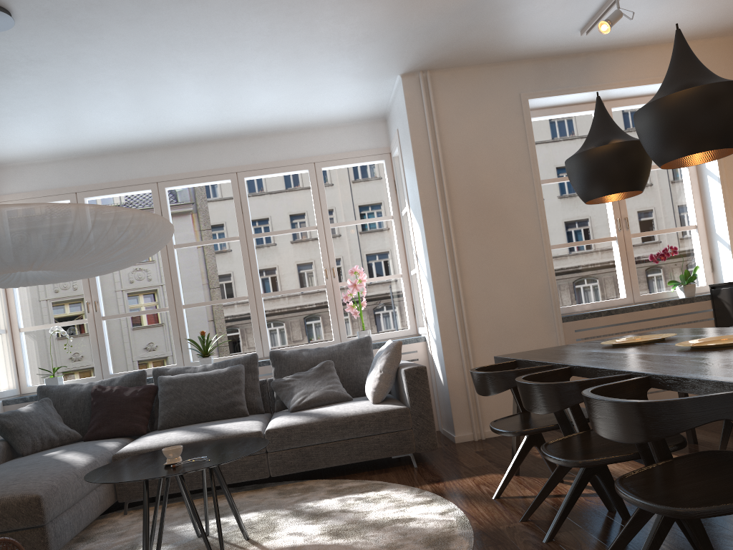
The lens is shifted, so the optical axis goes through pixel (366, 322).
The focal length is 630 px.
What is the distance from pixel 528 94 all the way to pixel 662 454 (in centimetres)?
357

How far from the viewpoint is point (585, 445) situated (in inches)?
93.1

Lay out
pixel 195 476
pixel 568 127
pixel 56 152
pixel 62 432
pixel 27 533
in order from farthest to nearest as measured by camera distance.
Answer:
pixel 568 127, pixel 56 152, pixel 62 432, pixel 195 476, pixel 27 533

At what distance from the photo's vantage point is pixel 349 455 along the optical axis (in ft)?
13.4

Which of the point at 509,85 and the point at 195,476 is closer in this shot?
the point at 195,476

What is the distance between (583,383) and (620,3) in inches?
124

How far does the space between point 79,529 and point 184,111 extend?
121 inches

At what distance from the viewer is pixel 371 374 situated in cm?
444

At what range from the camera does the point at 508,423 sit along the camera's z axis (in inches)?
120

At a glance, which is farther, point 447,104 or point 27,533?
point 447,104

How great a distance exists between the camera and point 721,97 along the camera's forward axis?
89.9 inches

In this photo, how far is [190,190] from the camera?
2355 inches

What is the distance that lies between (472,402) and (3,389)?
35964mm

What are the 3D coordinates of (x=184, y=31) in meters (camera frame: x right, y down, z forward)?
(-1.05, -1.67, 3.64)

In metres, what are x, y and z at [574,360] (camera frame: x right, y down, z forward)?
(0.89, 0.16, 2.72)

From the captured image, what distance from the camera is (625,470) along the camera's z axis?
3.35 metres

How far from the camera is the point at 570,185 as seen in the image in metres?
50.3

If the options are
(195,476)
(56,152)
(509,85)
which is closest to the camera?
(195,476)

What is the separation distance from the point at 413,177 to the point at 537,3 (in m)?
1.45

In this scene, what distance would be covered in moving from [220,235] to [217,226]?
0.87 metres

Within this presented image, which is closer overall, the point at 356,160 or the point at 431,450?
the point at 431,450

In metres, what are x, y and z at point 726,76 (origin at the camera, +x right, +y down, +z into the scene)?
(2.83, -1.93, 4.97)

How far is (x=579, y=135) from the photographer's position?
165ft
